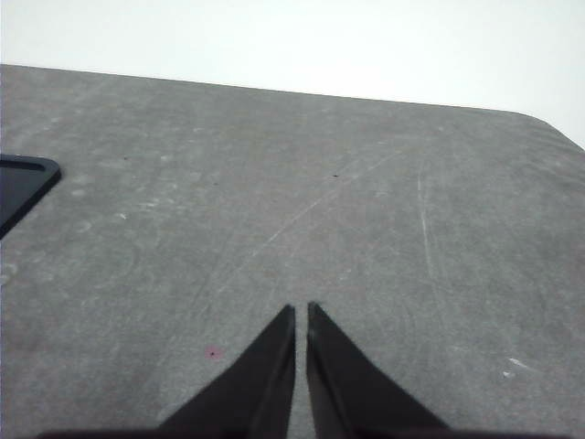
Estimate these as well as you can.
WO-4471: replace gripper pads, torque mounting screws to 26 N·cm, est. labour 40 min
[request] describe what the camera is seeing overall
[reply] A mostly bare, scuffed grey surface with a pale background beyond its far edge. Part of a dark, flat object with a raised rim pokes in at the left, and there's a small reddish spot toward the front. The dark gripper fingers come up from the bottom of the frame.
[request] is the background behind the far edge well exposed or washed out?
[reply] It's washed out to a nearly plain white.
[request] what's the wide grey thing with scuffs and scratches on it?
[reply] A tabletop or similar flat work surface
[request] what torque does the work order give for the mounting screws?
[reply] The mounting screws should be torqued to 26 N·cm.
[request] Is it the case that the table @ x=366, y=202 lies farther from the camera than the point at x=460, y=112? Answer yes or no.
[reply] No.
